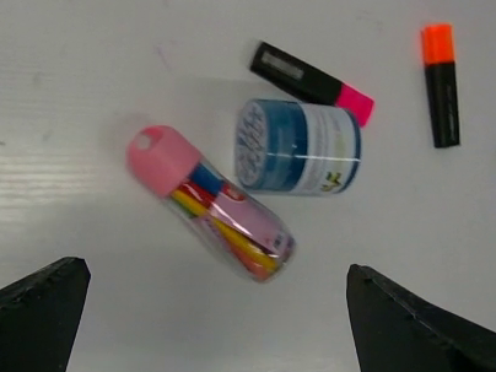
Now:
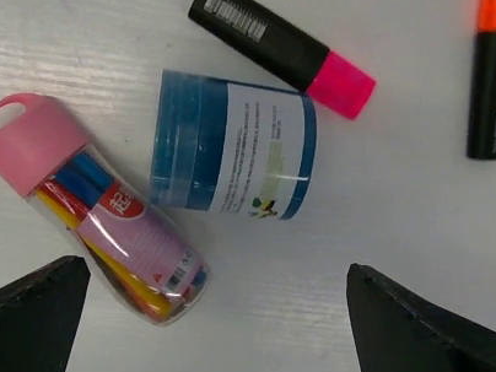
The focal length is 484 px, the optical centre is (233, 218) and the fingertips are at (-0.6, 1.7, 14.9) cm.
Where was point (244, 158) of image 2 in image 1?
[321, 144]
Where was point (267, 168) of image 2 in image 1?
[334, 152]
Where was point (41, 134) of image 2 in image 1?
[177, 150]
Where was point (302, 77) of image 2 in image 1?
[327, 102]
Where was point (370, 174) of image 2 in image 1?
[377, 165]
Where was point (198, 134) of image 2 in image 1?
[293, 133]
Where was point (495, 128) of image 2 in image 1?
[450, 125]
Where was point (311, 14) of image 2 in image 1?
[324, 62]
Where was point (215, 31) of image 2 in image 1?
[267, 77]
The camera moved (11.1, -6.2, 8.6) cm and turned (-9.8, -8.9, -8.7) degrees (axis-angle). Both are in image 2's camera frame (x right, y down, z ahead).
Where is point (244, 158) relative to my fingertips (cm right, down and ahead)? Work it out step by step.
Same point in image 1: (321, 144)
Lens distortion: small
Corrected for the turn = (321, 144) rotated by (9.8, 8.9, 8.7) degrees = (425, 73)
Parallax in x = 425 - 244 = 181 px
Pixels from centre = 425 - 233 = 192 px
Depth = (focal length · move right - pixels from centre · move ahead) / parallax = (484 · 11.1 - 192 · 8.6) / 181 = (5372.4 - 1651.2) / 181 = 3721.2 / 181 = 20.6 cm
Right of the camera = (x - centre x) · depth / focal length = (244 - 233) · 20.6 / 484 = 0.5 cm
Down from the camera = (y - centre y) · depth / focal length = (158 - 218) · 20.6 / 484 = -2.6 cm
Offset = (right, down, depth) - fingertips = (0.5, -2.6, 20.6) - (-0.6, 1.7, 14.9) = (1.1, -4.3, 5.7) cm
Between the fingers? no
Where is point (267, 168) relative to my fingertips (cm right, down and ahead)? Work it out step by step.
Same point in image 1: (334, 152)
Lens distortion: small
Corrected for the turn = (334, 152) rotated by (9.8, 8.9, 8.7) degrees = (438, 83)
Parallax in x = 438 - 267 = 171 px
Pixels from centre = 438 - 233 = 205 px
Depth = (focal length · move right - pixels from centre · move ahead) / parallax = (484 · 11.1 - 205 · 8.6) / 171 = (5372.4 - 1763) / 171 = 3609.4 / 171 = 21.1 cm
Right of the camera = (x - centre x) · depth / focal length = (267 - 233) · 21.1 / 484 = 1.5 cm
Down from the camera = (y - centre y) · depth / focal length = (168 - 218) · 21.1 / 484 = -2.2 cm
Offset = (right, down, depth) - fingertips = (1.5, -2.2, 21.1) - (-0.6, 1.7, 14.9) = (2.1, -3.9, 6.2) cm
Between the fingers? no
